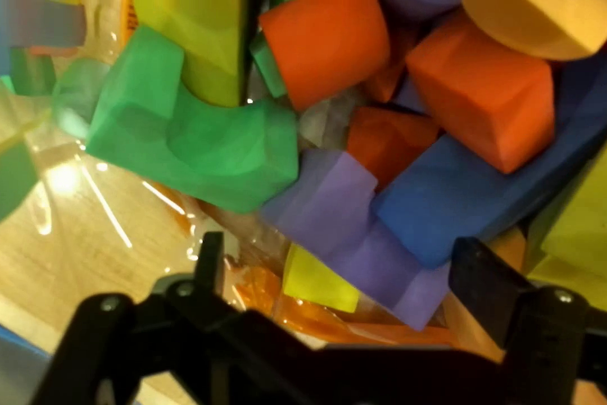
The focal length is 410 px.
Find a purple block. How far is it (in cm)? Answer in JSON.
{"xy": [319, 212], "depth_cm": 15.5}
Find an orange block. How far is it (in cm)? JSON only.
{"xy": [484, 85], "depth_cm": 12.8}
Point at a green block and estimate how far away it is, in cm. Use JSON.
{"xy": [214, 151], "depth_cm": 16.2}
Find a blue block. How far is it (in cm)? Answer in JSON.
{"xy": [449, 200], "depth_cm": 15.0}
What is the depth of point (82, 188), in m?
0.21
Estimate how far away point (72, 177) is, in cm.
21.3
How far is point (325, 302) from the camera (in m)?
0.20
